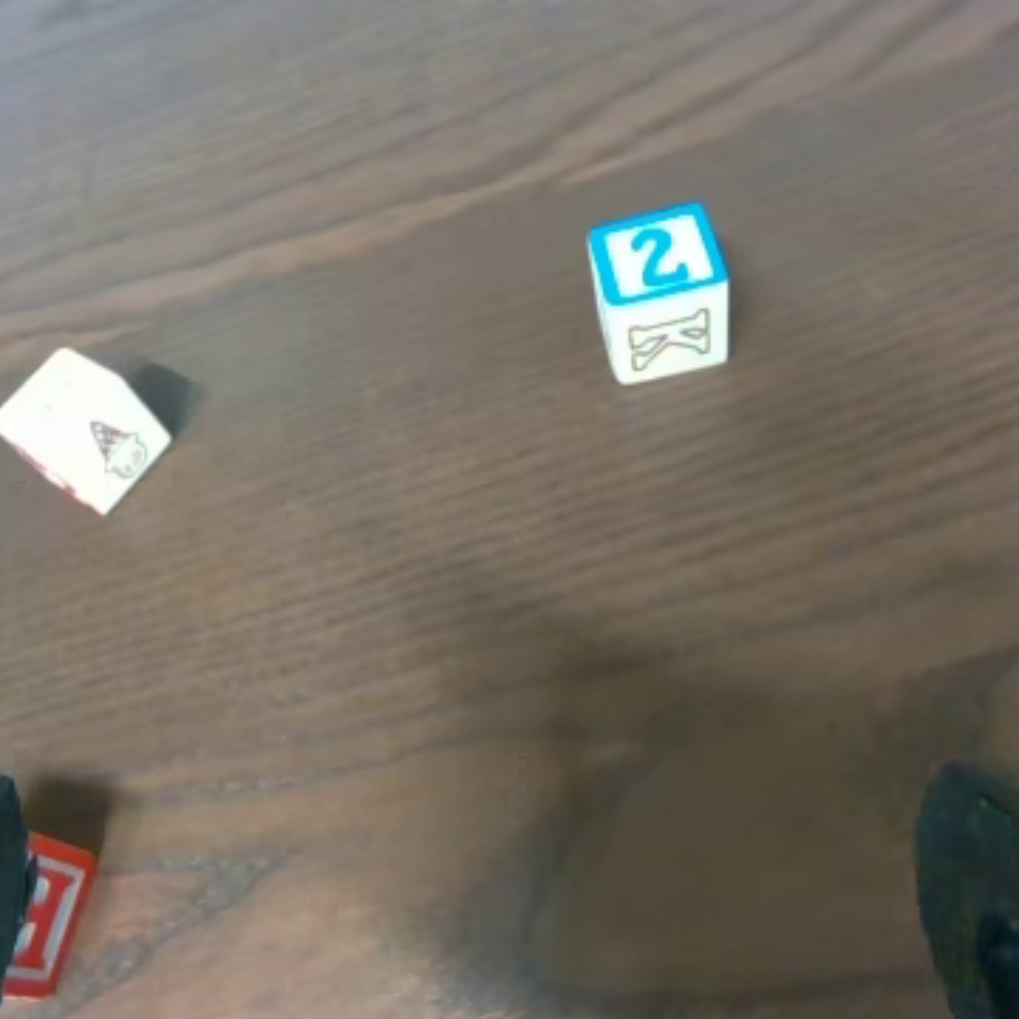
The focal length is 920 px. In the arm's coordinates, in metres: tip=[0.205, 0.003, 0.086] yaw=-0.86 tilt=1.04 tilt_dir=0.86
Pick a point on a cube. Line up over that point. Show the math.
Cube: at (658, 264)
Spot straight below the gripper: (586, 968)
Gap right in the picture: about 0.033 m
Gap up in the picture: about 0.149 m
Picture right, in the arm's axes = (cos(yaw), sin(yaw)) = (cos(-0.86), sin(-0.86)) = (0.652, -0.758)
Picture up, in the arm's axes = (-sin(yaw), cos(yaw)) = (0.758, 0.652)
Move = gap right * picture right + gap up * picture up = 0.033 * (0.652, -0.758) + 0.149 * (0.758, 0.652) = (0.134, 0.072) m
New position = tip + move = (0.205, 0.003) + (0.134, 0.072) = (0.339, 0.075) m
Distance to move = sqrt(0.134^2 + 0.072^2) = 0.152 m
Lined up already (within 0.02 m)? 0.152 >= 0.02, so no
